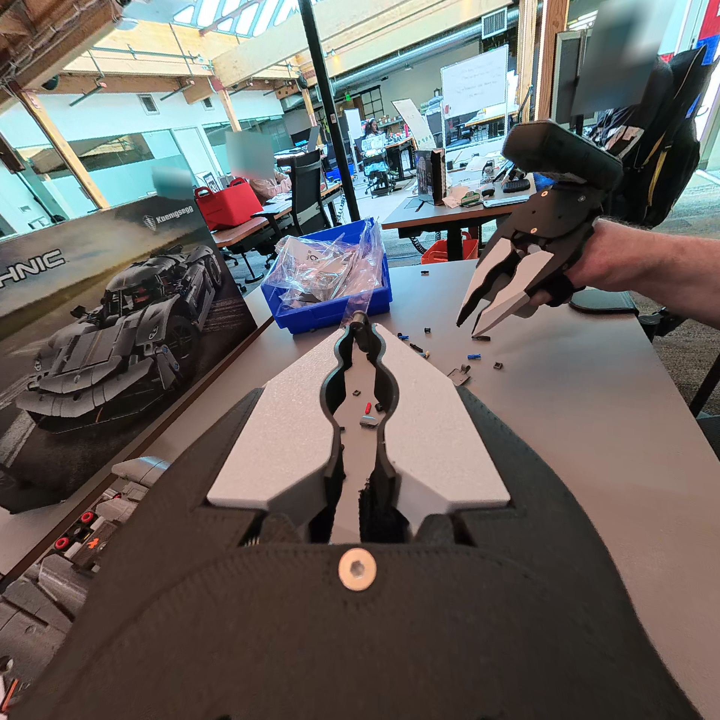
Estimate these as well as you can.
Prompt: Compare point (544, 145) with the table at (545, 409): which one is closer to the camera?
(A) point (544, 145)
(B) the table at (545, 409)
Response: A

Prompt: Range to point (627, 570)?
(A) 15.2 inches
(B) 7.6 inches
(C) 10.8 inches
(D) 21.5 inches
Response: B

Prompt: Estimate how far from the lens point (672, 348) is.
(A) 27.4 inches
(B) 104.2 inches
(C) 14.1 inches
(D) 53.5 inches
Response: D

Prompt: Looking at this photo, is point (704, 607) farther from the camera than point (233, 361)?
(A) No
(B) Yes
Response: A

